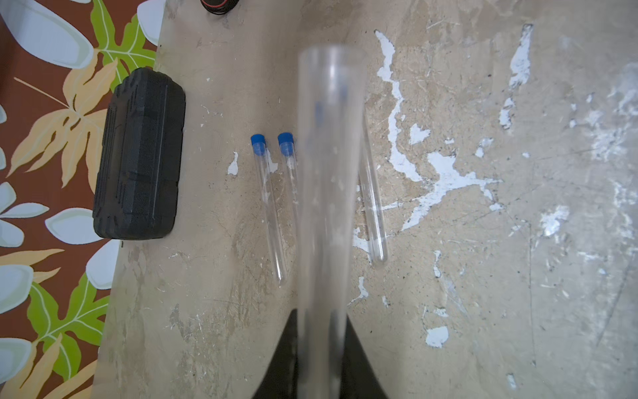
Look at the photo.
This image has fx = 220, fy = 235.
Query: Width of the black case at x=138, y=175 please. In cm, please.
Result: around 13.5 centimeters
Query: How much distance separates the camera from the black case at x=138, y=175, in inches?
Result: around 12.4 inches
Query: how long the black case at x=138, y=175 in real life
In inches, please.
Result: around 9.5 inches
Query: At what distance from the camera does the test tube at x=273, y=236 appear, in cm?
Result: around 24.7 centimeters
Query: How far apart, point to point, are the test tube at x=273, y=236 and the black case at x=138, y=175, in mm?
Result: around 225 millimeters
